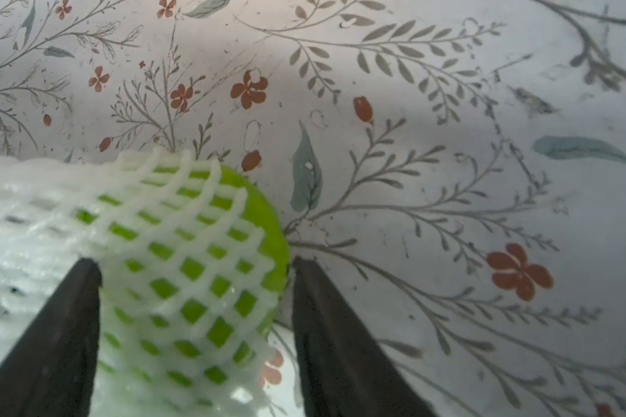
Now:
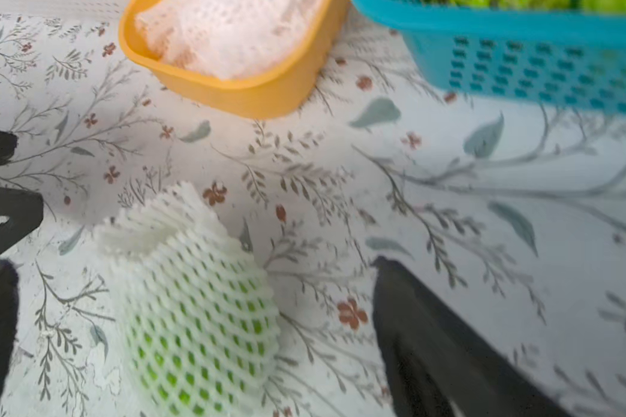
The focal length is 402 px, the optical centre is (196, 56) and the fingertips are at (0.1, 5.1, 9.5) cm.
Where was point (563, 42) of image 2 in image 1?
out of view
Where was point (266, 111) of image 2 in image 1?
out of view
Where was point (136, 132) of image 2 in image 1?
[124, 15]
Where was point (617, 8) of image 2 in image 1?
out of view
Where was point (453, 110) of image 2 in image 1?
out of view
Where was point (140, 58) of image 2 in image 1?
out of view
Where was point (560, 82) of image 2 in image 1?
out of view
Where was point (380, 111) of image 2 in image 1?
out of view
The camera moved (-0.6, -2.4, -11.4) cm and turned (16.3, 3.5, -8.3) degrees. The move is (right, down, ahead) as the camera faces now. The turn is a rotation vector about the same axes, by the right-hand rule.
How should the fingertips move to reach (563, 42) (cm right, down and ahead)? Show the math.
Match in image 1: out of view, so can't triangulate
Depth by eye ~ 15.7 cm
Right of the camera = (x - centre x) * depth / focal length = (563 - 196) * 15.7 / 402 = 14.3 cm
Down from the camera = (y - centre y) * depth / focal length = (42 - 56) * 15.7 / 402 = -0.5 cm
Offset = (right, down, depth) - fingertips = (14.3, -0.5, 15.7) - (0.1, 5.1, 9.5) = (14.2, -5.6, 6.2) cm
Is that point where the fingertips would close? no
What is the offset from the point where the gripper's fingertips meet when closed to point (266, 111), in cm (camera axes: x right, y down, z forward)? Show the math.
Match in image 1: out of view, so can't triangulate
Depth by eye ~ 28.3 cm
Right of the camera ~ 5.0 cm
Down from the camera ~ 3.6 cm
Offset = (right, down, depth) - fingertips = (5.0, 3.6, 28.3) - (0.1, 5.1, 9.5) = (4.9, -1.5, 18.8) cm
Is that point where the fingertips would close? no
